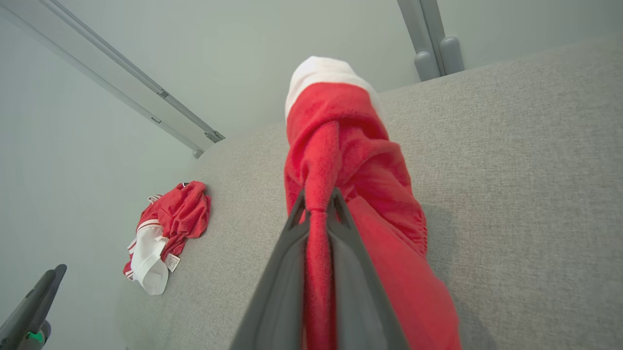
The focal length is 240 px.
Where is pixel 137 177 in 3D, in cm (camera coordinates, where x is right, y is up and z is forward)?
(-66.0, -1.5, 89.9)

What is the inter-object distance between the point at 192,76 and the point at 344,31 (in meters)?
0.58

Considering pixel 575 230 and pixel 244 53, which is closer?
pixel 575 230

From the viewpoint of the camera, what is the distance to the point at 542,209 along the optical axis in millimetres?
155

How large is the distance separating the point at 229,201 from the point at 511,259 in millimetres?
365

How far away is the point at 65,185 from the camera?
0.74m

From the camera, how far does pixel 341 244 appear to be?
0.230ft

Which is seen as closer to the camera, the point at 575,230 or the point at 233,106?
the point at 575,230

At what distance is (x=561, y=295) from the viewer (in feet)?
0.42

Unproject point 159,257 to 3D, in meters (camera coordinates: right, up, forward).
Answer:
(-0.246, -0.137, 0.382)

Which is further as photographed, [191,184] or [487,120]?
[191,184]

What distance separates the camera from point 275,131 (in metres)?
0.47

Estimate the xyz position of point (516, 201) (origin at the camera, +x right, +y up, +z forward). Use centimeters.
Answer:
(14.6, -2.0, 16.6)

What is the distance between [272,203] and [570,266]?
0.28 m

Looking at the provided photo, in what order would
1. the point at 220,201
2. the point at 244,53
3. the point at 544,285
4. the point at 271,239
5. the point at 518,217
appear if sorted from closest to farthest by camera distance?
the point at 544,285 < the point at 518,217 < the point at 271,239 < the point at 220,201 < the point at 244,53

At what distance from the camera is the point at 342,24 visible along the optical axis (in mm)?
530

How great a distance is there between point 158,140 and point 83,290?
1.890 feet

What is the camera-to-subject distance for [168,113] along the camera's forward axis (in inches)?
39.43

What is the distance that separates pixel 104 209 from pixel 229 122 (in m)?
0.55

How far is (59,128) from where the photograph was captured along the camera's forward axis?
2.441ft

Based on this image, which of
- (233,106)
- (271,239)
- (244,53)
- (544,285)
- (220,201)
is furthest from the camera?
(233,106)

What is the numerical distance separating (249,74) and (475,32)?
1.939 feet

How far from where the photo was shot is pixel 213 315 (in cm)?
28.3
